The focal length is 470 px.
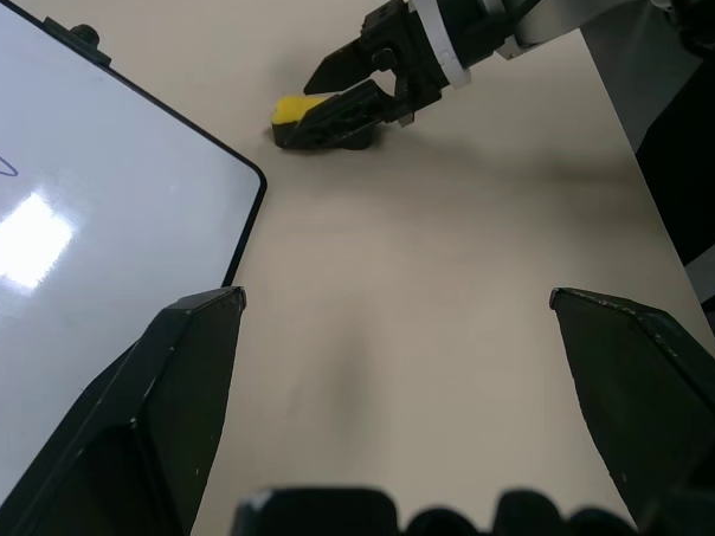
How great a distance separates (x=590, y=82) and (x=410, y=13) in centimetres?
18.6

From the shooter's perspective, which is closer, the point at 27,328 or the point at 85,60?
the point at 27,328

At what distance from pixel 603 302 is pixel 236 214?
20.9 centimetres

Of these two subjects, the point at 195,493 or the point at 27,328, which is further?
the point at 27,328

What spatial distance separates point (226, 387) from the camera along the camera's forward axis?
3.58 inches

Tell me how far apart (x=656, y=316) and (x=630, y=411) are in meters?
0.02

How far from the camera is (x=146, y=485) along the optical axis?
6.2 centimetres

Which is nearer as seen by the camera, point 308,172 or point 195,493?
point 195,493

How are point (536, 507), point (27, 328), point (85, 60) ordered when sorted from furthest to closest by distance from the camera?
1. point (85, 60)
2. point (27, 328)
3. point (536, 507)

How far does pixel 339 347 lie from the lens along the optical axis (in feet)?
0.70

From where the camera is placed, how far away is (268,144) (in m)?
0.30

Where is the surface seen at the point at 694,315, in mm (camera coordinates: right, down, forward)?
(171, 24, 232)

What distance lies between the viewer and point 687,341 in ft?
0.22

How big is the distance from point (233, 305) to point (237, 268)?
0.15m

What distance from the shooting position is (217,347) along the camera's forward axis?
3.35 inches

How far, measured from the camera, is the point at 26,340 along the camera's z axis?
0.530ft

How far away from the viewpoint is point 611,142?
30.9 cm

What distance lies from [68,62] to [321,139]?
0.14 m

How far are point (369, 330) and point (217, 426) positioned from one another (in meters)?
0.14

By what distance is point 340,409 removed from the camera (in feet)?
0.64

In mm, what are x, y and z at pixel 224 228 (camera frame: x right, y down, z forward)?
(-70, -21, 247)

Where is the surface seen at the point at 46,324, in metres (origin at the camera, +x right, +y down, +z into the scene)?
(-0.112, 0.021, 0.168)

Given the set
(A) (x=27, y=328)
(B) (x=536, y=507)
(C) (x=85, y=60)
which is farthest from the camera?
(C) (x=85, y=60)
